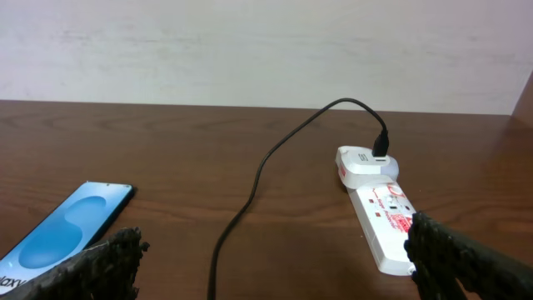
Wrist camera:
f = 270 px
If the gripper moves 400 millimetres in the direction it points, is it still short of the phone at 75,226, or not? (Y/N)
N
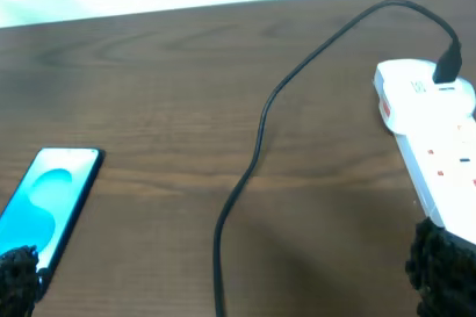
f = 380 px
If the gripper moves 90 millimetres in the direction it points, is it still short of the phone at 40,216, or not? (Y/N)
Y
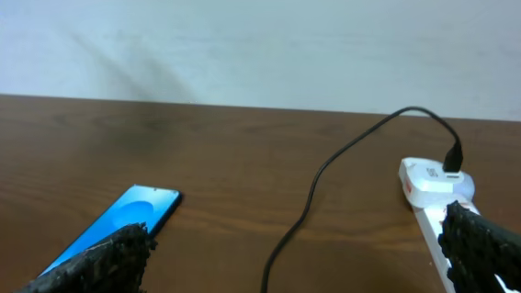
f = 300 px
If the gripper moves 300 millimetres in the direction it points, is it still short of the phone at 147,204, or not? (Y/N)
N
